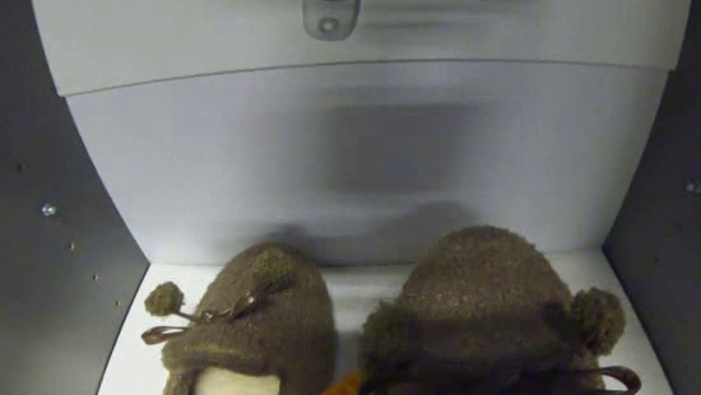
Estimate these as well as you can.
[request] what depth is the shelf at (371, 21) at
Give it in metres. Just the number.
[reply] 0.160
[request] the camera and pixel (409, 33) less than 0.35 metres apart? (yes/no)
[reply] yes
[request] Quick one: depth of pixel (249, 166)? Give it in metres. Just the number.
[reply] 0.219
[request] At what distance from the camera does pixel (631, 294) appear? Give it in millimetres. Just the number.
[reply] 211
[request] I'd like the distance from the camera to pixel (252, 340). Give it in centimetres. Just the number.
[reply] 15.8
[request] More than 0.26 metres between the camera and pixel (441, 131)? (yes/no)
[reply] no
